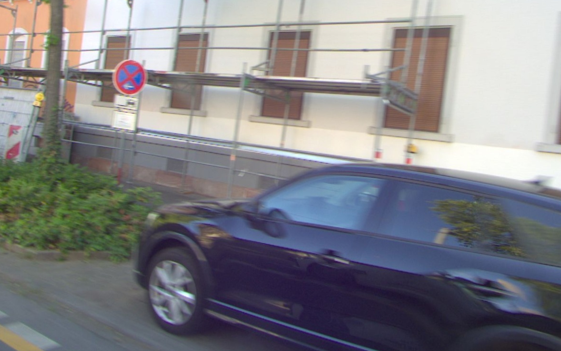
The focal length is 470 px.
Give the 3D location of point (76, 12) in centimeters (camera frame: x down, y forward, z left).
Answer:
(-466, 1399, 604)

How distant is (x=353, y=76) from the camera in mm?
8846

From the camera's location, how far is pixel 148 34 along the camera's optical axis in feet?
39.8

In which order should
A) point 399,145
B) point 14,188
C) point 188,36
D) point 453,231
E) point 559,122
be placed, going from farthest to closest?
point 188,36 → point 399,145 → point 559,122 → point 14,188 → point 453,231

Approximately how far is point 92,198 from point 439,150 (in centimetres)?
550

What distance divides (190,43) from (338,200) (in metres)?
7.90

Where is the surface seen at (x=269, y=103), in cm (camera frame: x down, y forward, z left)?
(-148, 997, 22)

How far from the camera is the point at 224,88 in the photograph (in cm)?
1056

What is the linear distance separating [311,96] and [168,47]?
443 centimetres

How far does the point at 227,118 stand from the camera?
10.6m

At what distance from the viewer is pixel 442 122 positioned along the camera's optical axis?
789 cm

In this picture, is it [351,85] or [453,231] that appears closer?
[453,231]

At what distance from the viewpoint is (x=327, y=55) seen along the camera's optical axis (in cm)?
917

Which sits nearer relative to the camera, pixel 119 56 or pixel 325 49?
pixel 325 49

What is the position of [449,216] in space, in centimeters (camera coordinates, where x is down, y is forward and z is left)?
(34, 398, -144)

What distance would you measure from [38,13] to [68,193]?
1166 cm

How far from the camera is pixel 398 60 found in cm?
837

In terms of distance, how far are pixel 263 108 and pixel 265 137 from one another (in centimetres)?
61

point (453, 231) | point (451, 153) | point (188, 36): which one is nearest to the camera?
point (453, 231)

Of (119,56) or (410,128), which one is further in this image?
(119,56)

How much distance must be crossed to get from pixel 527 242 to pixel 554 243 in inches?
5.6

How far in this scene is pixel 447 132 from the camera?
25.8 feet

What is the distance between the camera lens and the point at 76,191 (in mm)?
6026
